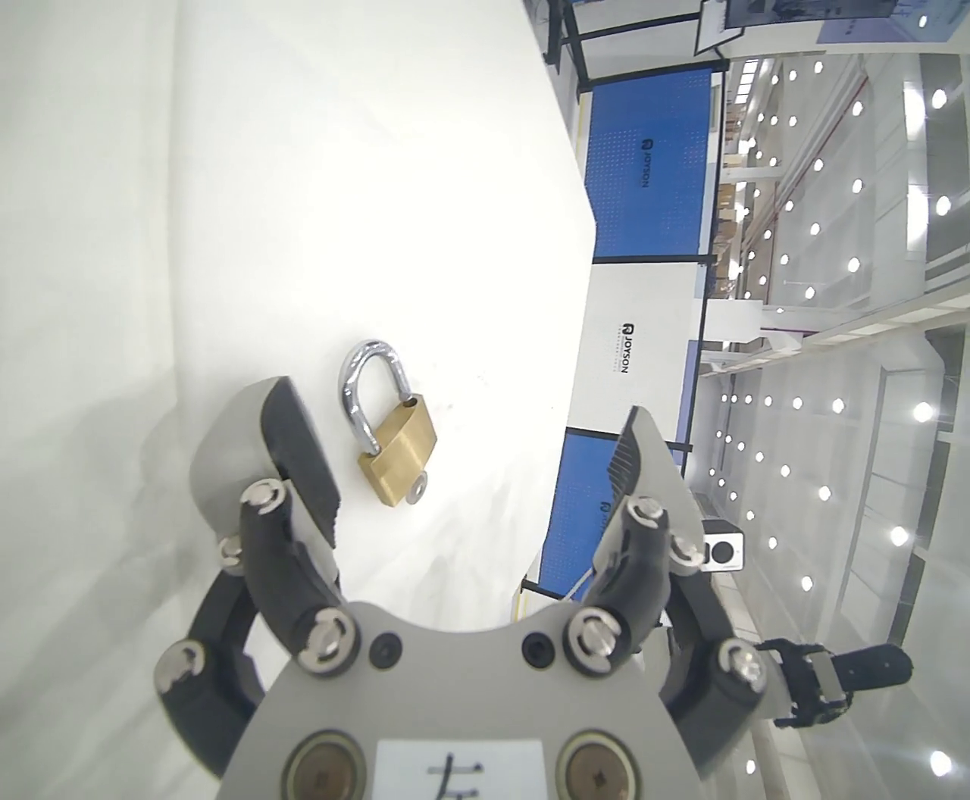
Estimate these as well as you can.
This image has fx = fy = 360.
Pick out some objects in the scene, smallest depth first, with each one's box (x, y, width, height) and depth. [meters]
- brass padlock: [340, 339, 96, 168]; 0.161 m
- blue partition panel: [585, 68, 127, 189]; 2.494 m
- white partition panel: [569, 263, 133, 178]; 2.558 m
- blue partition panel: [537, 431, 78, 164]; 2.858 m

